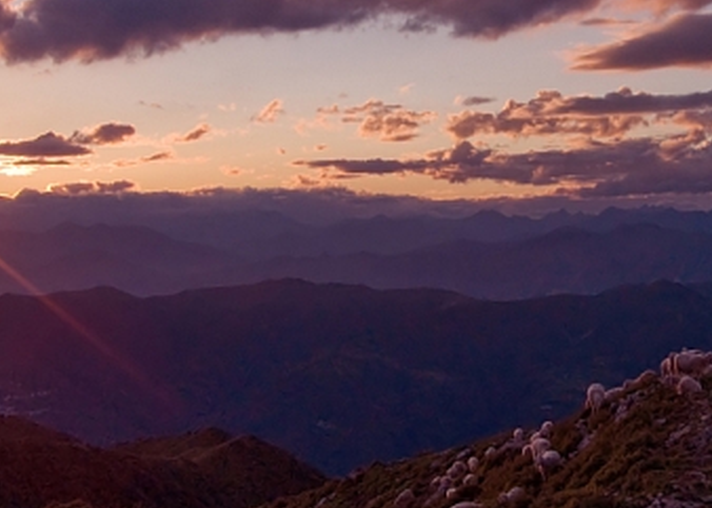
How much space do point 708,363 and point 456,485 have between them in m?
10.8

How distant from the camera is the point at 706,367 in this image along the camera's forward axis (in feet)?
114

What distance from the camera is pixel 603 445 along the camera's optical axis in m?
30.2

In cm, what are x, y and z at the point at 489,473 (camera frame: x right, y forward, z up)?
(506, 3448, -832)

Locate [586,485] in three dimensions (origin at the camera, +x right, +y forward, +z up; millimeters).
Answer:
(6903, 27216, -6976)

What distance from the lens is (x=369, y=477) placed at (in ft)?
146

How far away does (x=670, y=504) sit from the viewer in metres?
24.0

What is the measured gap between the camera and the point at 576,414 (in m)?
36.3

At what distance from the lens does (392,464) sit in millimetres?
45050

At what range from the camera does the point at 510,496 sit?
29.8m

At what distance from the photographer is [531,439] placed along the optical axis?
35239 mm

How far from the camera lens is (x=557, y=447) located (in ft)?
108

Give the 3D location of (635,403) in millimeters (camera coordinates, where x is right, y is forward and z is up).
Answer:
(10121, 32977, -5486)
